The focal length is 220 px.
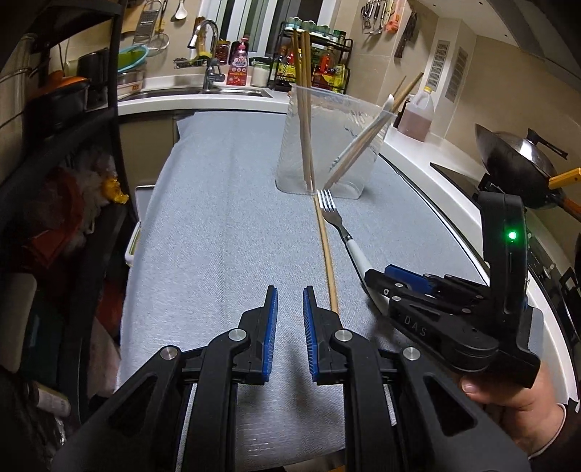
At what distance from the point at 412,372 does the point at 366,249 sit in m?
0.22

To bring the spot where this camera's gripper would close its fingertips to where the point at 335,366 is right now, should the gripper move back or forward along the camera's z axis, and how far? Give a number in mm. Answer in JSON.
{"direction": "back", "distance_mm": 66}

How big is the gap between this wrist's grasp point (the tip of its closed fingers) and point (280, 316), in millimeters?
58

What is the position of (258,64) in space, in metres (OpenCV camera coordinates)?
(-0.175, -0.919, 0.926)

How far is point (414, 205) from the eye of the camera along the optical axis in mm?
384

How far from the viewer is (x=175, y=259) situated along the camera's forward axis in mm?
196

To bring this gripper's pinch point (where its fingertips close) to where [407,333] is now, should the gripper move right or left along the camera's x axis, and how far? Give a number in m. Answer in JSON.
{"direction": "right", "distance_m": 0.079}

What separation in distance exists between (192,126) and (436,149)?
3.133 ft

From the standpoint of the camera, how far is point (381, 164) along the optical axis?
504 millimetres

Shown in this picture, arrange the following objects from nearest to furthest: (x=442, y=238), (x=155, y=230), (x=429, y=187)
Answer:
(x=155, y=230) < (x=442, y=238) < (x=429, y=187)

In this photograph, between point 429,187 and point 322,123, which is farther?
point 429,187

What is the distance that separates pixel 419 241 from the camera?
30.2 cm

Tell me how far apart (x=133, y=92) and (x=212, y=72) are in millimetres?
422

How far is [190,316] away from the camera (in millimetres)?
159

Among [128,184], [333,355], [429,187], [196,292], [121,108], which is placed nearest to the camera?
[333,355]

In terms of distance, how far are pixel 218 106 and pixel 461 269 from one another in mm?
773

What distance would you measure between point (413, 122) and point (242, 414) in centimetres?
100.8

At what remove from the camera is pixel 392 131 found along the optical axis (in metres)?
0.72

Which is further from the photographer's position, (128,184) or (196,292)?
(128,184)

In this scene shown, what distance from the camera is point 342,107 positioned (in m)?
0.24

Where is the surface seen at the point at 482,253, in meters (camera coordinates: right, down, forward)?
(0.331, 0.030, 0.280)

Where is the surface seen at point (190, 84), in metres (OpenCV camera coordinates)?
(-0.554, -0.837, 0.933)

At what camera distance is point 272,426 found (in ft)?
0.36

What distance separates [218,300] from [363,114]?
27.3 centimetres

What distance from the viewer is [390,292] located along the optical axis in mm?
165

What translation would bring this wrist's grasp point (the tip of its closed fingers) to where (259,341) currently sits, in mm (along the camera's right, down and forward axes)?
(-12, 4, -55)

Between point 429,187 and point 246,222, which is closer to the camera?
point 246,222
